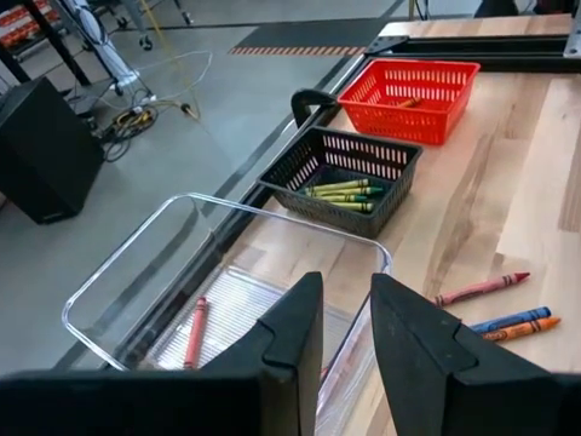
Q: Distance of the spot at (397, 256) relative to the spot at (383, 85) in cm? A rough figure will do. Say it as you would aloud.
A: Thirty centimetres.
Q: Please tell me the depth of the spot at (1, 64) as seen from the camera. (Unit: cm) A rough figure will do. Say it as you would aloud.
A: Two hundred eighty-four centimetres.
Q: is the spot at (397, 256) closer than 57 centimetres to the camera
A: Yep.
